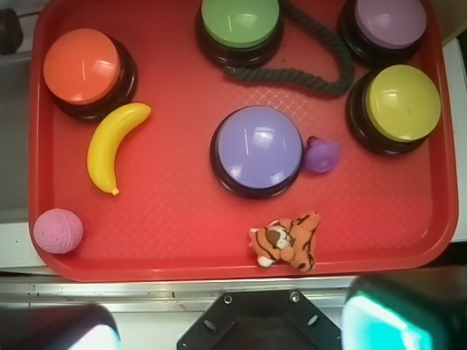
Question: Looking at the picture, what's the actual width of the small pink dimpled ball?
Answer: 4.2 cm

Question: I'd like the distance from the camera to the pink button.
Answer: 26.4 cm

